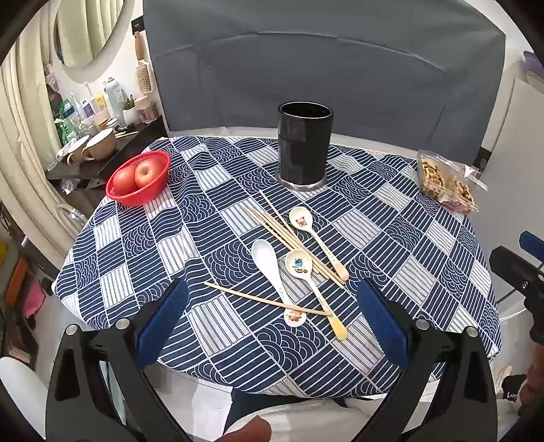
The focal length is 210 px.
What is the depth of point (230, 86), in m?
0.529
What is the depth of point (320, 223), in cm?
37.6
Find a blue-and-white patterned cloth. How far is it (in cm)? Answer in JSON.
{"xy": [391, 235], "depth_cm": 35.6}
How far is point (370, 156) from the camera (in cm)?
52.8
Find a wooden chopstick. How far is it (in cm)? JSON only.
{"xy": [223, 289], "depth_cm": 29.4}
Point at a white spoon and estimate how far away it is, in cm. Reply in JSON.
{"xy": [301, 218], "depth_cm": 37.2}
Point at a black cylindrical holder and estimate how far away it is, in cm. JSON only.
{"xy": [305, 124], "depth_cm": 33.1}
